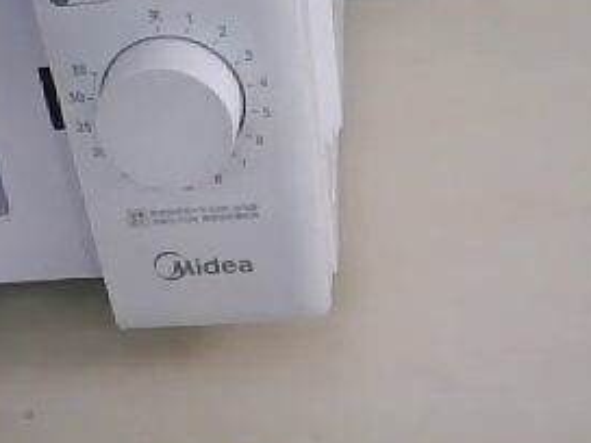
Distance of pixel (366,292) from the lens (mm)? Reply in plain English.
Answer: It's about 433 mm away.
Relative to the camera, is pixel (124,198) nearer than pixel (407,46)?
Answer: Yes.
what is distance of pixel (235,363) to the camera
[mm] Reply in plain English.
Answer: Close to 408 mm.
How much more distant from the viewpoint is pixel (550,87) than pixel (83,42) (mm)? Reply in plain English.
Answer: It's 221 mm farther away.
Give me the depth of pixel (353,322). [mm] Reply in plain English.
Answer: Its depth is about 420 mm.
distance from pixel (407,46) to pixel (550,87) (mm)? Reply in plain English.
Answer: It comes to 94 mm.
